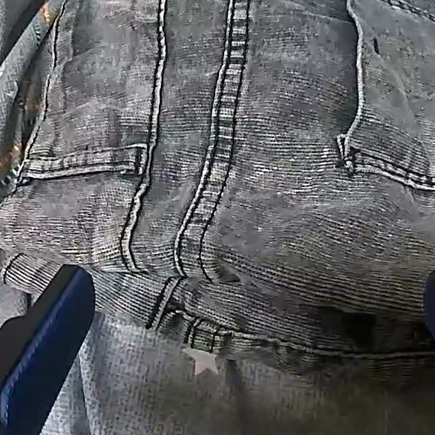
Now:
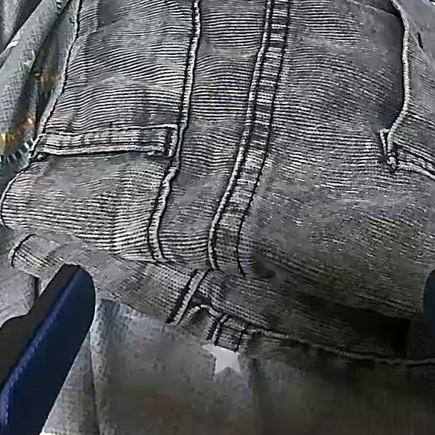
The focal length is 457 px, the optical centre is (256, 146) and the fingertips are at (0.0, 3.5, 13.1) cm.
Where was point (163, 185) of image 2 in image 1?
[134, 201]
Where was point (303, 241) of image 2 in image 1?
[262, 246]
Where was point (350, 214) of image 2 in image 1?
[308, 218]
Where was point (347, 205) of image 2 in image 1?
[306, 210]
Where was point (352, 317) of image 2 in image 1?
[316, 315]
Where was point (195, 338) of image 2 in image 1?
[174, 342]
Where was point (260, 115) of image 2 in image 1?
[223, 129]
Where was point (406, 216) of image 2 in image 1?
[364, 216]
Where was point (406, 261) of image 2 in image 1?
[365, 260]
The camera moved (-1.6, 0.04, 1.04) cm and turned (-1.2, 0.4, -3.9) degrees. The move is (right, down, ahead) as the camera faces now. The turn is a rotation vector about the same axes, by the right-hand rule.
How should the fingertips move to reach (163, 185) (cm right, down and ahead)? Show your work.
Match in image 1: (134, 201)
Lens distortion: small
Corrected for the turn = (134, 201) rotated by (1.2, -0.4, 3.9) degrees = (128, 183)
Shift in x = 128 - 163 = -35 px
Pixels from centre = 128 - 256 = -128 px
Depth = (focal length × move right - pixels from centre × move ahead) / shift = (457 × (-1.6) - (-128) × 1.04) / (-35) = (-731.2 - (-133.12)) / (-35) = -598.08 / (-35) = 17.1 cm
Right of the camera = (x - centre x) × depth / focal length = (163 - 256) × 17.1 / 457 = -3.5 cm
Down from the camera = (y - centre y) × depth / focal length = (185 - 146) × 17.1 / 457 = 1.5 cm
Offset = (right, down, depth) - fingertips = (-3.5, 1.5, 17.1) - (0.0, 3.5, 13.1) = (-3.5, -2.0, 4.0) cm
Is that point where the fingertips would close? no
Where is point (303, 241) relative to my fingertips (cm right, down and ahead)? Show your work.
Match in image 1: (262, 246)
Lens distortion: small
Corrected for the turn = (262, 246) rotated by (1.2, -0.4, 3.9) degrees = (252, 236)
Shift in x = 252 - 303 = -51 px
Pixels from centre = 252 - 256 = -4 px
Depth = (focal length × move right - pixels from centre × move ahead) / shift = (457 × (-1.6) - (-4) × 1.04) / (-51) = (-731.2 - (-4.16)) / (-51) = -727.04 / (-51) = 14.3 cm
Right of the camera = (x - centre x) × depth / focal length = (303 - 256) × 14.3 / 457 = 1.5 cm
Down from the camera = (y - centre y) × depth / focal length = (241 - 146) × 14.3 / 457 = 3.0 cm
Offset = (right, down, depth) - fingertips = (1.5, 3.0, 14.3) - (0.0, 3.5, 13.1) = (1.5, -0.5, 1.2) cm
Is that point where the fingertips would close? maybe
